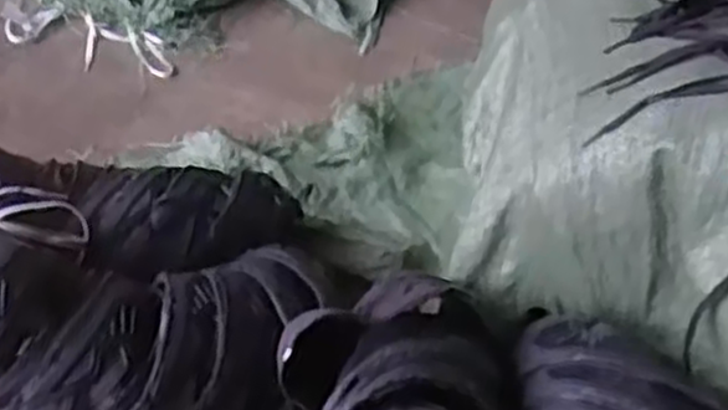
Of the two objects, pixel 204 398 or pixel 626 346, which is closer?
pixel 204 398

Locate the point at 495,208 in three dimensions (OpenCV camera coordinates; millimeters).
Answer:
(116, 2, 876)

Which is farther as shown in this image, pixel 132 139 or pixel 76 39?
pixel 76 39

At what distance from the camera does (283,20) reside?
136.1cm

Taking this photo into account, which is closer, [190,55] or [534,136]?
[534,136]

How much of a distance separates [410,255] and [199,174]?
0.247m

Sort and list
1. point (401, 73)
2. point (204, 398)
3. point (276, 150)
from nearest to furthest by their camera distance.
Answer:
point (204, 398) → point (276, 150) → point (401, 73)

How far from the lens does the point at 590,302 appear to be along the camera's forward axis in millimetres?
872

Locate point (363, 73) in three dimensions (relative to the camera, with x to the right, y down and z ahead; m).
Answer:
(-0.002, -0.177, 1.280)

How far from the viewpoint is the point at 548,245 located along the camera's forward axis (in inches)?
33.97

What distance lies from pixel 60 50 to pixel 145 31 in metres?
0.127

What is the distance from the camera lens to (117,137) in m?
1.183

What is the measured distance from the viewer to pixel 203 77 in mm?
1272

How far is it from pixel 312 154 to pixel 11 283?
503mm

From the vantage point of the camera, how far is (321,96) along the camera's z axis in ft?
4.125

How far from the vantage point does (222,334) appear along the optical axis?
2.507 ft

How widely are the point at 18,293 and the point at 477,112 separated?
0.473 m

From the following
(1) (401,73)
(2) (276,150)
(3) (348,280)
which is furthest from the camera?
(1) (401,73)

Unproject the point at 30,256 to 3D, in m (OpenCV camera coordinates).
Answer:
(-0.270, 0.042, 0.739)

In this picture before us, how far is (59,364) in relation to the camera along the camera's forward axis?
0.715m

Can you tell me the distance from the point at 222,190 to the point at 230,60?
44.3cm

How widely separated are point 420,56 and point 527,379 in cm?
60.3

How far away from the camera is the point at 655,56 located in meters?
0.828
